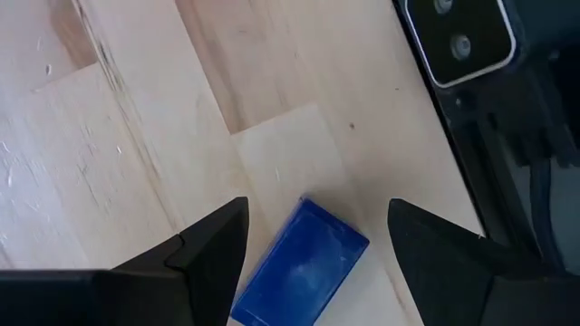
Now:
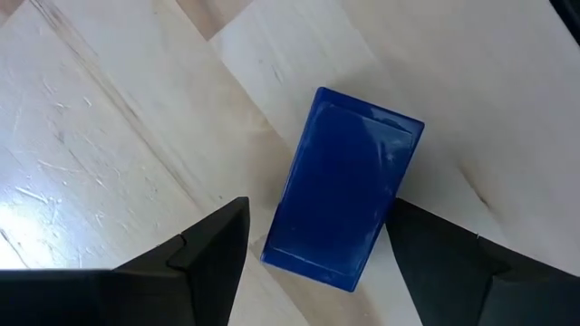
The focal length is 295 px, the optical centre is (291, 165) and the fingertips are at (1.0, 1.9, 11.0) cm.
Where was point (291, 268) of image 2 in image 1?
[249, 324]
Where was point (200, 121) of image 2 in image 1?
[206, 191]
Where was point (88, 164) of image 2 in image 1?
[100, 199]
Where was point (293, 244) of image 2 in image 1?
[257, 308]
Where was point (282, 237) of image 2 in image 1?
[251, 301]
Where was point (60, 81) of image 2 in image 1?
[101, 129]
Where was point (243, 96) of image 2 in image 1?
[246, 180]
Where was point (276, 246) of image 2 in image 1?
[244, 307]
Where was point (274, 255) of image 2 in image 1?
[240, 313]
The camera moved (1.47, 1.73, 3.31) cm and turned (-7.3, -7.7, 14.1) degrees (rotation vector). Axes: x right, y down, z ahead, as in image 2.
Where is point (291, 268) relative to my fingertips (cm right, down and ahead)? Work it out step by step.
Same point in image 1: (249, 324)
Lens distortion: small
With the camera's turn undone = (249, 324) rotated by (7.3, 7.7, -14.1) degrees = (323, 279)
Parallax in x = 323 - 291 = 32 px
Pixels from centre = 323 - 291 = 32 px
Depth = (focal length * move right - pixels from centre * move ahead) / parallax = (295 * 1.47 - 32 * 3.31) / 32 = (433.65 - 105.92) / 32 = 327.73 / 32 = 10.2 cm
Right of the camera = (x - centre x) * depth / focal length = (291 - 291) * 10.2 / 295 = 0.0 cm
Down from the camera = (y - centre y) * depth / focal length = (268 - 165) * 10.2 / 295 = 3.6 cm
From the fingertips = (right, down, depth) - fingertips = (0.0, 3.6, 10.2) - (1.0, 1.9, 11.0) = (-1.0, 1.7, -0.8) cm
If I closed now, would that point be between the fingertips? maybe
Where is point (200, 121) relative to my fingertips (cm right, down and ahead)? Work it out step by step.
Same point in image 1: (206, 191)
Lens distortion: small
With the camera's turn undone = (206, 191) rotated by (7.3, 7.7, -14.1) degrees = (252, 168)
Parallax in x = 252 - 200 = 52 px
Pixels from centre = 252 - 291 = -39 px
Depth = (focal length * move right - pixels from centre * move ahead) / parallax = (295 * 1.47 - (-39) * 3.31) / 52 = (433.65 - (-129.09)) / 52 = 562.74 / 52 = 10.8 cm
Right of the camera = (x - centre x) * depth / focal length = (200 - 291) * 10.8 / 295 = -3.3 cm
Down from the camera = (y - centre y) * depth / focal length = (121 - 165) * 10.8 / 295 = -1.6 cm
From the fingertips = (right, down, depth) - fingertips = (-3.3, -1.6, 10.8) - (1.0, 1.9, 11.0) = (-4.3, -3.5, -0.2) cm
If I closed now, would that point be between the fingertips? no
